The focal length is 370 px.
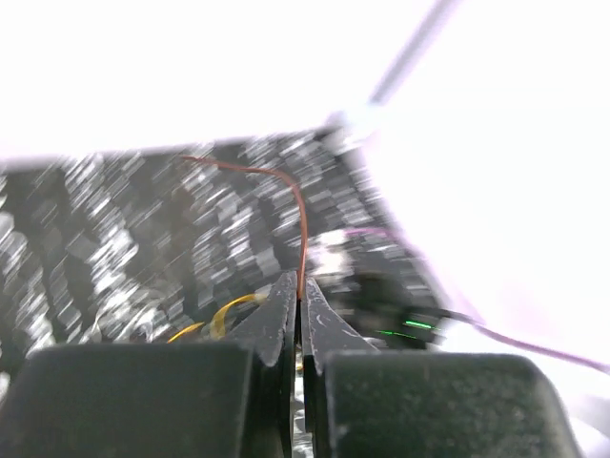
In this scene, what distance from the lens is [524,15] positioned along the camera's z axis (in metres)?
0.617

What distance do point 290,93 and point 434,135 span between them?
1.056 ft

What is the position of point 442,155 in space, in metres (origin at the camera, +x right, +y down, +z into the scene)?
(0.295, -0.167, 0.800)

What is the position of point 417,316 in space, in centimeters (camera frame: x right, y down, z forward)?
(14.1, 10.6, 46.9)

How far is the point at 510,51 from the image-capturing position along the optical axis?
646mm

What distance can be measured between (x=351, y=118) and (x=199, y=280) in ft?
1.659

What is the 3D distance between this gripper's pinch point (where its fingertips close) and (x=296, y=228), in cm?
60.0

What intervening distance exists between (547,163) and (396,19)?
391mm

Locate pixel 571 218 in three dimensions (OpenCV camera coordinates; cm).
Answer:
(45.7, -2.3, 63.4)

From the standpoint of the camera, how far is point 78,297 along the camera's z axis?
0.531 metres

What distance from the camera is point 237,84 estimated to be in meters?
0.674

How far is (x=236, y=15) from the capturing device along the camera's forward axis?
1.808 feet

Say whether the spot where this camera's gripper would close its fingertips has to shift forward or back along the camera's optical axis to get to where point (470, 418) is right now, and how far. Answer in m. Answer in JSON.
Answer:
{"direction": "back", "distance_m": 0.119}

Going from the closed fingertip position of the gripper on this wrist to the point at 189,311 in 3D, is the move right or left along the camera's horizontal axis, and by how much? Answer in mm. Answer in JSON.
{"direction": "left", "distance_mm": 182}

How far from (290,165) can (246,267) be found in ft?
0.914

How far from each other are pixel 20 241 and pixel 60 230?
0.170 ft

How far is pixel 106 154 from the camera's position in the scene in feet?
2.169

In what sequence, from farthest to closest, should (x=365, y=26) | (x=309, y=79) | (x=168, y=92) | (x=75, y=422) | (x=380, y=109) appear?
1. (x=380, y=109)
2. (x=309, y=79)
3. (x=365, y=26)
4. (x=168, y=92)
5. (x=75, y=422)

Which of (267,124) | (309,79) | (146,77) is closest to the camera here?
(146,77)

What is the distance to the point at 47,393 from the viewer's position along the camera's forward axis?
31 mm

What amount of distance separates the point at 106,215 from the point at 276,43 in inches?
16.00

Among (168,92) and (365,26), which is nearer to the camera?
(168,92)

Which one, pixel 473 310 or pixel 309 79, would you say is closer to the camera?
pixel 309 79

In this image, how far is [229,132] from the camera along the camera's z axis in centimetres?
78.4

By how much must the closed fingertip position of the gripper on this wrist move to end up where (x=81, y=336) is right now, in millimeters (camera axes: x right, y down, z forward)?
(-309, 124, 359)

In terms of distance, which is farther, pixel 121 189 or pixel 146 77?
pixel 121 189

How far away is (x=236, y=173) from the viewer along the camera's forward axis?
0.758 m
